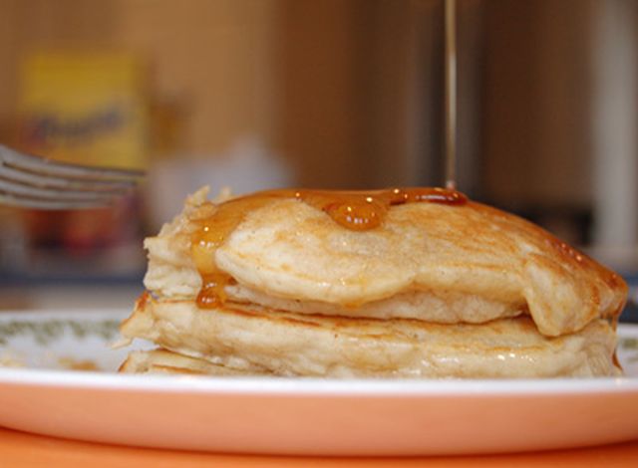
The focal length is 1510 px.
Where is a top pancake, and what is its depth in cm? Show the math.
Pixel: (396, 263)
Opposite edges: (149, 247), (623, 283)
Apparent size = √((623 - 149)² + (283 - 247)²) = 475 px
True size ≈ 11.0 cm
Distance = focal length · true size / apparent size = 1510 · 11.0 / 475 = 35.0 cm
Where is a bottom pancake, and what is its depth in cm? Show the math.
Pixel: (368, 342)
Opposite edges: (121, 330), (611, 357)
Apparent size = √((611 - 121)² + (357 - 330)²) = 491 px
True size ≈ 11.3 cm
Distance = focal length · true size / apparent size = 1510 · 11.3 / 491 = 34.8 cm
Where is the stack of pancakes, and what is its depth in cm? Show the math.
Pixel: (372, 289)
Opposite edges: (145, 281), (623, 301)
Apparent size = √((623 - 145)² + (301 - 281)²) = 478 px
True size ≈ 11.1 cm
Distance = focal length · true size / apparent size = 1510 · 11.1 / 478 = 35.1 cm
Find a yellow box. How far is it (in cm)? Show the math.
Pixel: (84, 107)
Opposite edges: (20, 85), (147, 128)
Apparent size = √((147 - 20)² + (128 - 85)²) = 134 px
True size ≈ 11.8 cm
Distance = focal length · true size / apparent size = 1510 · 11.8 / 134 = 133.0 cm
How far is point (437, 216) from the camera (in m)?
0.361
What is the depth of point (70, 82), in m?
1.339
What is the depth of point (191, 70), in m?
1.565
